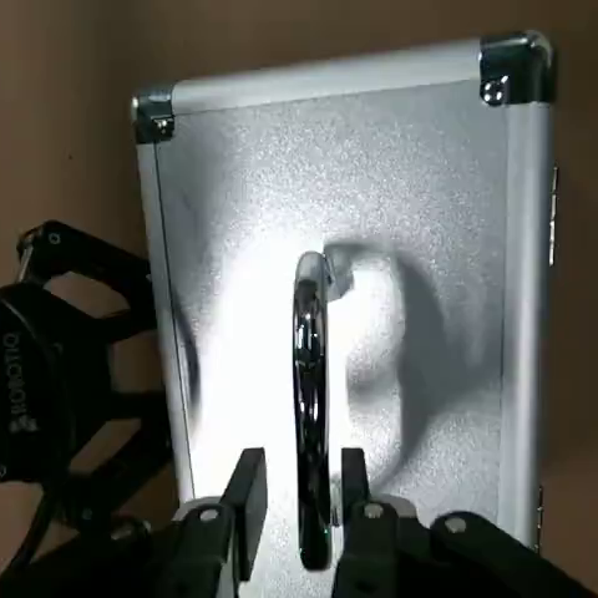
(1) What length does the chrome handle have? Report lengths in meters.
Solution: 0.096
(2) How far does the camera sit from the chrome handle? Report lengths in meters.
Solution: 0.134
